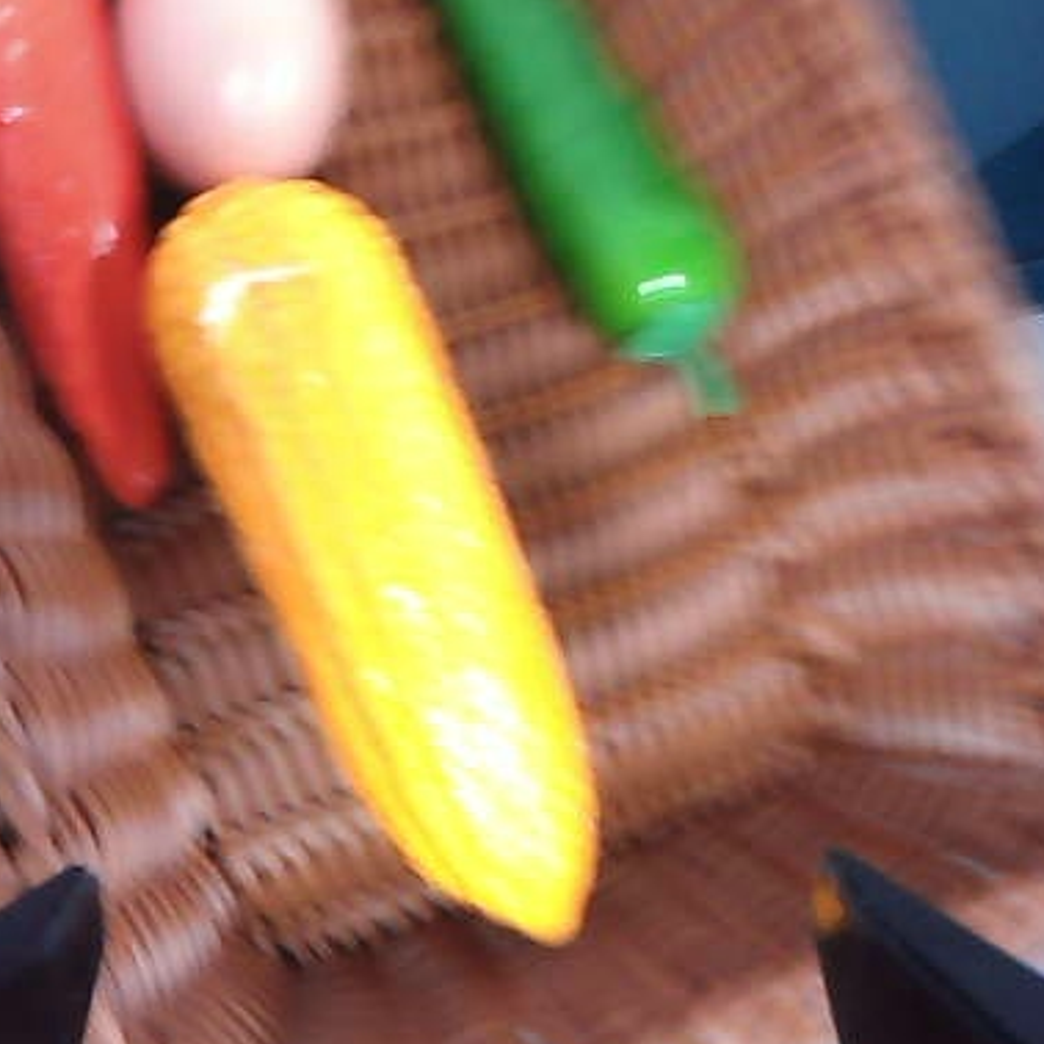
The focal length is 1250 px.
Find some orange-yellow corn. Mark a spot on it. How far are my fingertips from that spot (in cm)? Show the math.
Where the fingertips would meet: pixel (473, 894), depth ≈ 12.3 cm
Orange-yellow corn: pixel (371, 551), depth ≈ 21.0 cm
Ahead = object depth - fingertip depth = 21.0 - 12.3 = 8.7 cm
Right of the fingertips ≈ -1.6 cm
Down from the fingertips ≈ -3.7 cm
Total distance = sqrt(ahead^2 + right^2 + down^2) = sqrt(8.7^2 + (-1.6)^2 + (-3.7)^2) = 9.6 cm
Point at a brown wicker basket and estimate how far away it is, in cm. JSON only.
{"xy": [910, 620], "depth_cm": 25.0}
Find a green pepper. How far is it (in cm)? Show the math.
Position in the image: (592, 161)
Edges: (520, 201), (659, 121)
Size in the image = sqrt((659 - 520)^2 + (201 - 121)^2) = 160 px
Actual size ≈ 3.2 cm
Depth = focal length * actual size / size in the image = 1250 * 3.2 / 160 = 25.0 cm
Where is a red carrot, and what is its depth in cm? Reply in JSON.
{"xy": [53, 180], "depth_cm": 22.4}
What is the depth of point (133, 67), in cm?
23.4
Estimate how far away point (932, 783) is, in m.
0.243
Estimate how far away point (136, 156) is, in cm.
23.5
